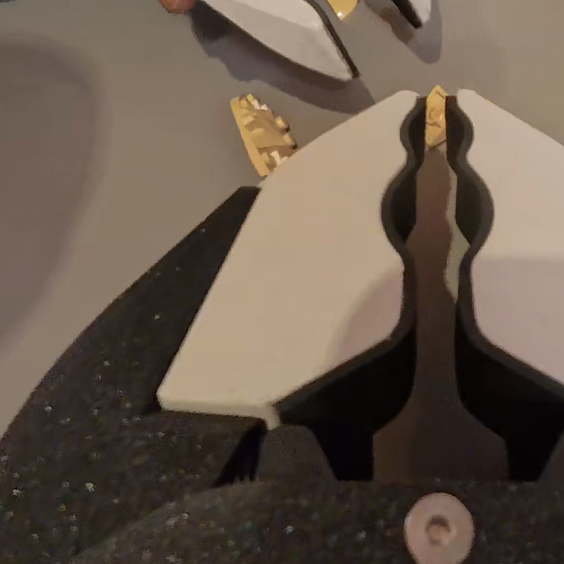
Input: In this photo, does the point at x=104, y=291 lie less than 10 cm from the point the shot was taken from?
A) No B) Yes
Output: A) No
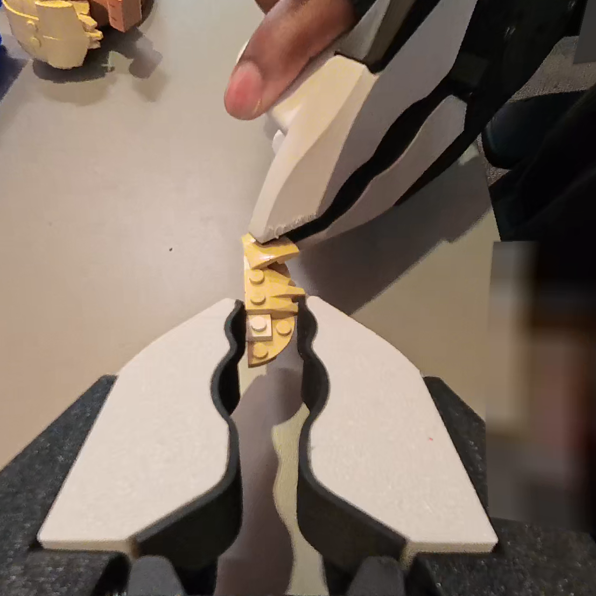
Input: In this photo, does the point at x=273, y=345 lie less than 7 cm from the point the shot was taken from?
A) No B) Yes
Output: A) No
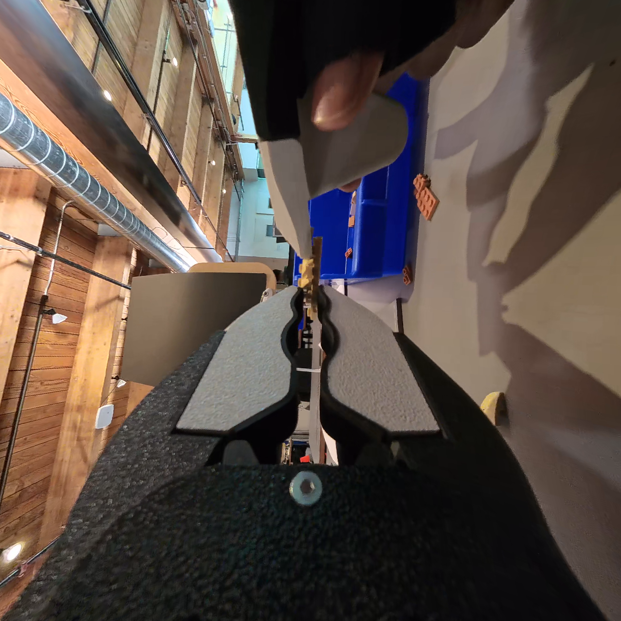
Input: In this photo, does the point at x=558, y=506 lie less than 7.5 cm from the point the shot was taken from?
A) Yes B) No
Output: B) No
